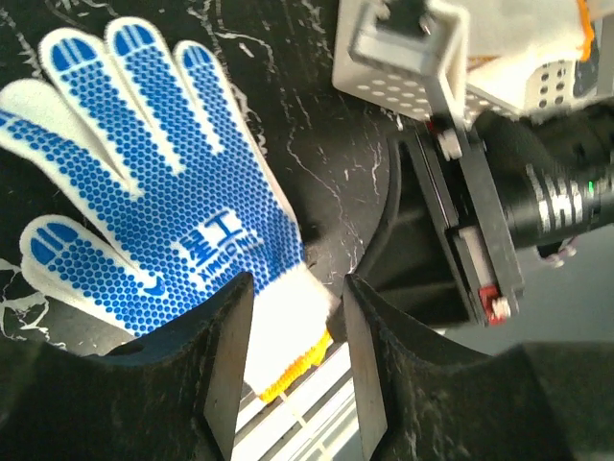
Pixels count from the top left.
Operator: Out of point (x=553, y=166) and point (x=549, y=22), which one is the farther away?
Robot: Point (x=549, y=22).
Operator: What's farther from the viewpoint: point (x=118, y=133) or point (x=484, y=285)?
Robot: Point (x=118, y=133).
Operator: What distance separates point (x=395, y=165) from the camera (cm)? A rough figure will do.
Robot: Approximately 17 cm.
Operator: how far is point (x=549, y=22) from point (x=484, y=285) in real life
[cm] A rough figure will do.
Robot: Approximately 35 cm.
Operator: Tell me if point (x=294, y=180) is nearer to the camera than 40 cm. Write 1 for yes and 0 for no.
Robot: 1
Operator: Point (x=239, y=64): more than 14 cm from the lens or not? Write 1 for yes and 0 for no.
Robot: 1
